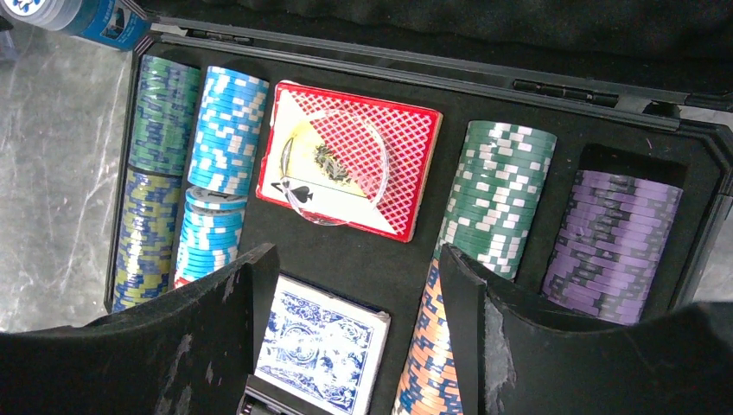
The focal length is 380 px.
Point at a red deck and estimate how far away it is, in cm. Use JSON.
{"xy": [411, 165], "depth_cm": 18.1}
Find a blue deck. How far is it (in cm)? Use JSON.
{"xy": [321, 346], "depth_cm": 20.7}
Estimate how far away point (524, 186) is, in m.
0.159
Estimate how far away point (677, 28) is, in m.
0.147
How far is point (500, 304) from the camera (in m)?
0.083
